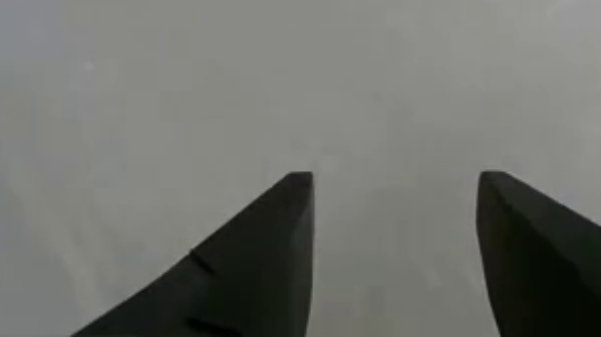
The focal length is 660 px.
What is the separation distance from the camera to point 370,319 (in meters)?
0.167

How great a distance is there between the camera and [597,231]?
0.083 meters

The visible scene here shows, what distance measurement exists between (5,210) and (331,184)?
0.084m

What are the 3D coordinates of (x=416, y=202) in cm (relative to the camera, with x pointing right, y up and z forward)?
(3.0, -0.9, 17.2)

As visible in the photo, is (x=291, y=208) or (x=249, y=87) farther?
(x=249, y=87)

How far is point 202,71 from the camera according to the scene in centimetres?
18.0

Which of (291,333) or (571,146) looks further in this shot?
(571,146)

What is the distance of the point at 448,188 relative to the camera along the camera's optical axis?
0.563ft

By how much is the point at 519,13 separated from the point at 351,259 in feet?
0.271

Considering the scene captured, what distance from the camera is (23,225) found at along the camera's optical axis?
0.576 ft

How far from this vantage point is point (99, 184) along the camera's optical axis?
17.7 cm

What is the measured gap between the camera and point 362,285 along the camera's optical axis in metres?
0.169

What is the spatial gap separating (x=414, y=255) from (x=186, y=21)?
0.089 m

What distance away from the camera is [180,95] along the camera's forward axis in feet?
0.589

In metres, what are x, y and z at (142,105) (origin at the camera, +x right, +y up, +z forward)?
(-0.042, 0.017, 0.180)

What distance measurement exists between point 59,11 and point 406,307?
0.124m

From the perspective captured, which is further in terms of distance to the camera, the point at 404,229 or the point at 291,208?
the point at 404,229

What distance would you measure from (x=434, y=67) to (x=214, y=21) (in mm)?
62

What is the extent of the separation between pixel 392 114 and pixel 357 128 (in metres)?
0.010

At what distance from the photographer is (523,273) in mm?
88

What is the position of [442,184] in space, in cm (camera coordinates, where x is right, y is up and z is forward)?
(3.7, -0.4, 17.2)
